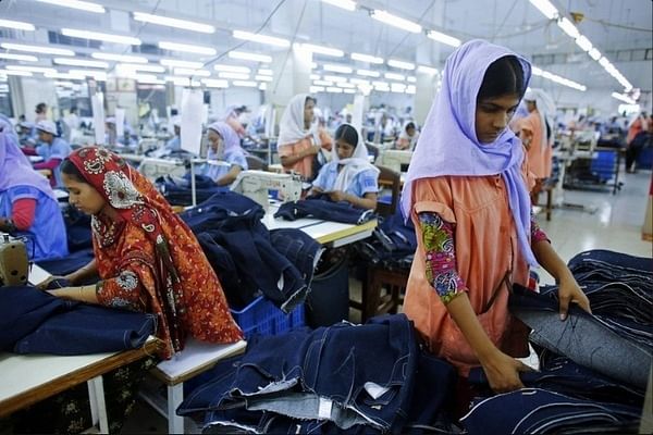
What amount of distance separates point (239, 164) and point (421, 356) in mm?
3278

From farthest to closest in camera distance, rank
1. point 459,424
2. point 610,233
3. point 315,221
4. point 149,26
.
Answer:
1. point 149,26
2. point 610,233
3. point 315,221
4. point 459,424

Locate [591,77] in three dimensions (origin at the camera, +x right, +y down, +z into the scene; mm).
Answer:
(9259, -4886, 16188)

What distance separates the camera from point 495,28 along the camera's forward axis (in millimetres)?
7801

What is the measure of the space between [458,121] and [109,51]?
10790 mm

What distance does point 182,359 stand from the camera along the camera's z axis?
1.65 meters

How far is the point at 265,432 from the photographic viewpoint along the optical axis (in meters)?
1.09

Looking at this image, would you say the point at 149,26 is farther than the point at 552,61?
No

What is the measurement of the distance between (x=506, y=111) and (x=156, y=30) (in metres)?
9.17

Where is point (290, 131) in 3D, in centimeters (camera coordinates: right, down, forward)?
(-35, -83, 447)

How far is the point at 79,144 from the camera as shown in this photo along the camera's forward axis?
780 cm

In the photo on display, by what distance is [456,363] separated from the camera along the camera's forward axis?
1233 millimetres

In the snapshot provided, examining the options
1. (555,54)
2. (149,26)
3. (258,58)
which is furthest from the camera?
(555,54)

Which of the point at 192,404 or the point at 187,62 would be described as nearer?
the point at 192,404

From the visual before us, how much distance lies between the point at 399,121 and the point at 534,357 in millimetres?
15132

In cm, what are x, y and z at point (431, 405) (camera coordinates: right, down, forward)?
(25, 44, 108)

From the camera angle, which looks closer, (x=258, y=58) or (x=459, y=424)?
(x=459, y=424)

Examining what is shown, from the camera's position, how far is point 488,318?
1217 millimetres

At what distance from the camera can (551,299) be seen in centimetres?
114

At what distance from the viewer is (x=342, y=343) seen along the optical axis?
1.20 m

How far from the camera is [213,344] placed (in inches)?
68.9

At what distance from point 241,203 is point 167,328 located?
40.3 inches

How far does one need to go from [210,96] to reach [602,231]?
13.8 m
